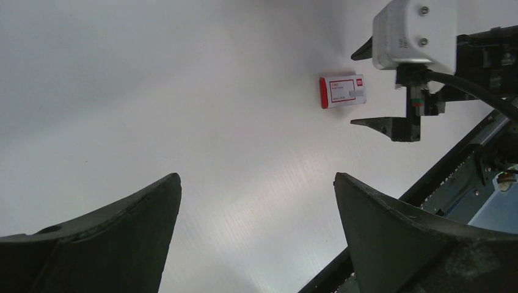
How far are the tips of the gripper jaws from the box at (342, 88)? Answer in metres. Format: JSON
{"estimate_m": 0.239}
